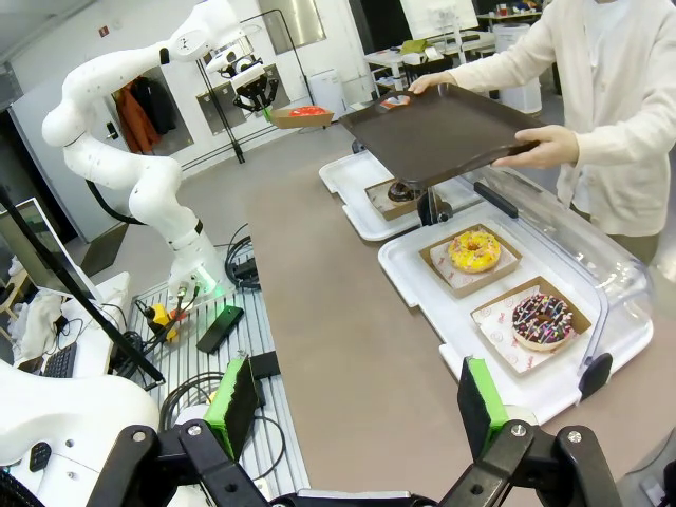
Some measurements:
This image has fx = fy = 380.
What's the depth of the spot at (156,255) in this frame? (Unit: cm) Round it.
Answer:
312 centimetres.
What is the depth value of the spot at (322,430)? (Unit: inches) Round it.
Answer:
Depth: 20 inches.
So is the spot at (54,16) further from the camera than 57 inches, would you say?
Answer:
yes
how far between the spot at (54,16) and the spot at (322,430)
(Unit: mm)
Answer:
I get 4787 millimetres.
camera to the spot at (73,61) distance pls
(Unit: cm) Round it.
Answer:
It's 305 centimetres away.
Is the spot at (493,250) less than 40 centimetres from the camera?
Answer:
no
